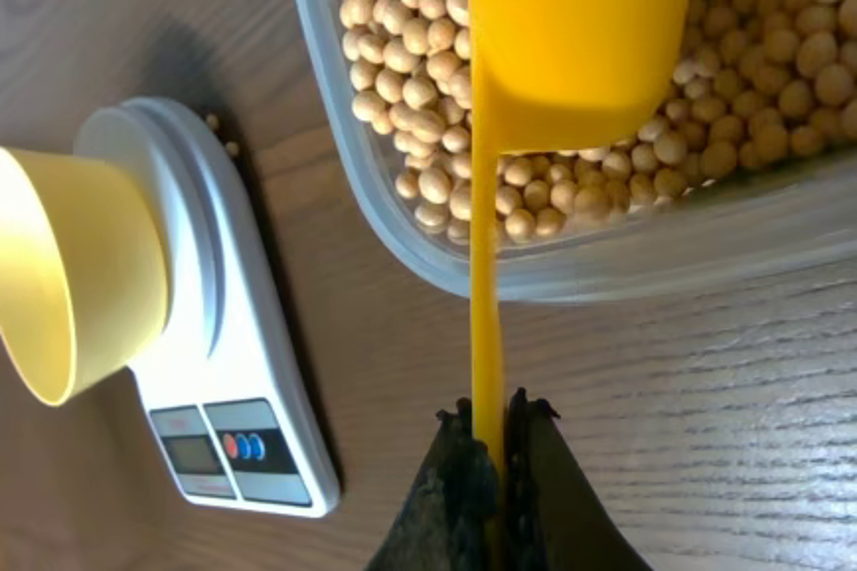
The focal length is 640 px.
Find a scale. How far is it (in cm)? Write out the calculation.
Position in the image: (228, 407)
Endpoints: (132, 99), (260, 510)
Size in pixels = √((260 - 132)² + (510 - 99)²) = 430 px
True size ≈ 21.4 cm
Distance from the camera = focal length · true size / size in pixels = 640 · 21.4 / 430 = 31.9 cm
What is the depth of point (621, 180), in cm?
12.7
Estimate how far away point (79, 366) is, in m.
0.261
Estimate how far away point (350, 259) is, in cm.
26.7
